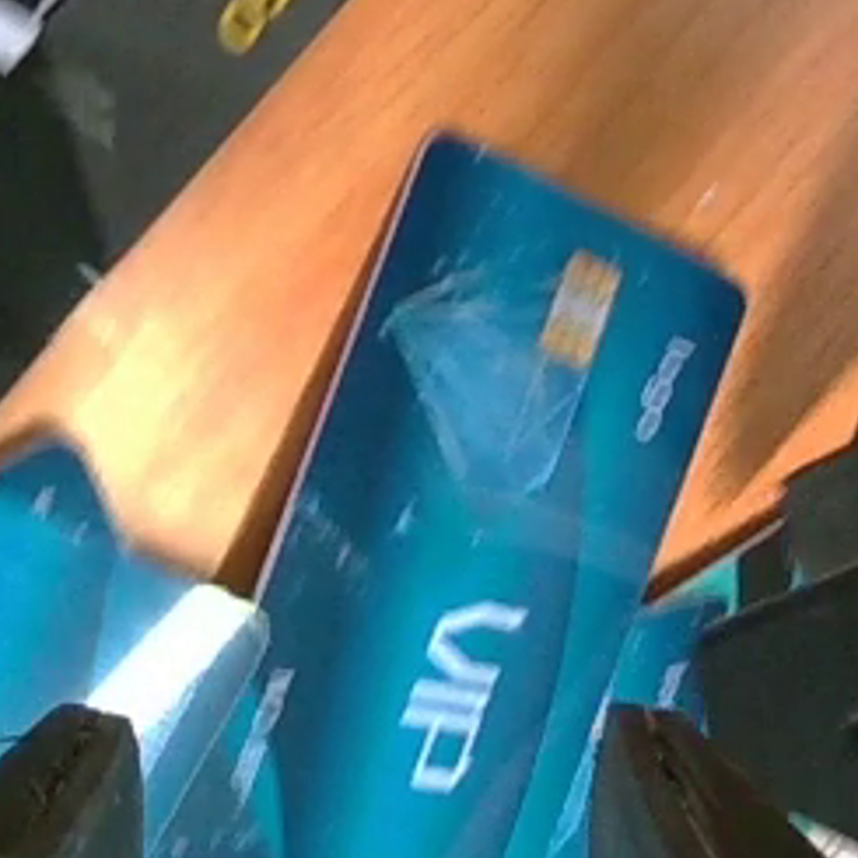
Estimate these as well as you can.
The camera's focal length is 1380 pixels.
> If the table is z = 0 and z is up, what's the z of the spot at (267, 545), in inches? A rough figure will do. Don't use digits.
zero inches
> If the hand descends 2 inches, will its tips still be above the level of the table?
no
